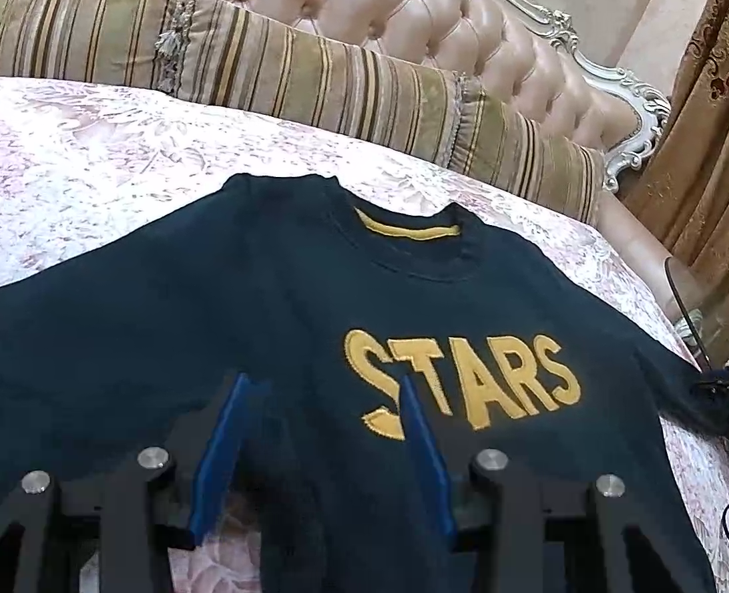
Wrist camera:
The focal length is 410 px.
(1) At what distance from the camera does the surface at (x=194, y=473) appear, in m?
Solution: Approx. 0.072m
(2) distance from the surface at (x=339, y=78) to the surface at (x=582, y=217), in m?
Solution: Approx. 0.698m
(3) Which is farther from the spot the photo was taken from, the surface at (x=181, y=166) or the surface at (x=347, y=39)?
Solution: The surface at (x=347, y=39)
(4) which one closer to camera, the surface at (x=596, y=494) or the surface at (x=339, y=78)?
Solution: The surface at (x=596, y=494)
